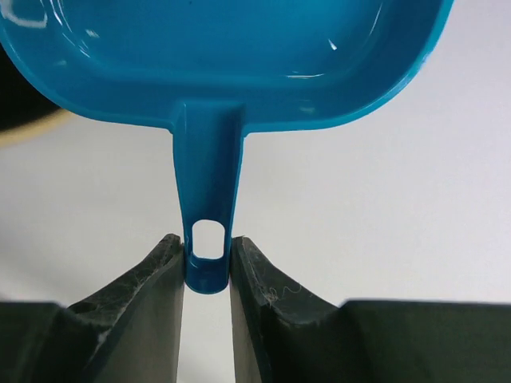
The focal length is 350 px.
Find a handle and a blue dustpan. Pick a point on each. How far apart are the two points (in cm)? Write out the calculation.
Handle: at (209, 124), depth: about 10.6 cm
Blue dustpan: at (211, 69), depth: about 11.2 cm
Difference in the image plane: about 1.9 cm
Depth difference = 11.2 - 10.6 = 0.6 cm
Straight-line distance = sqrt(difference in the image plane^2 + depth difference^2) = sqrt(1.9^2 + 0.6^2) = 2.0 cm
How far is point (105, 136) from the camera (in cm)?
32.2
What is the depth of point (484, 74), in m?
0.259
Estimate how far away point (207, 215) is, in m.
0.128
